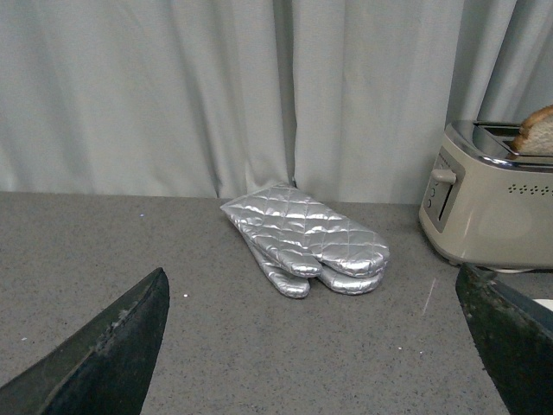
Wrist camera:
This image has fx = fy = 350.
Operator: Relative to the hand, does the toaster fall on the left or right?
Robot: Right.
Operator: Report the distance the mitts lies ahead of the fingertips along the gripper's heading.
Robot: 369 mm.
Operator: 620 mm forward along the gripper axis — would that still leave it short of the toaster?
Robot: No.
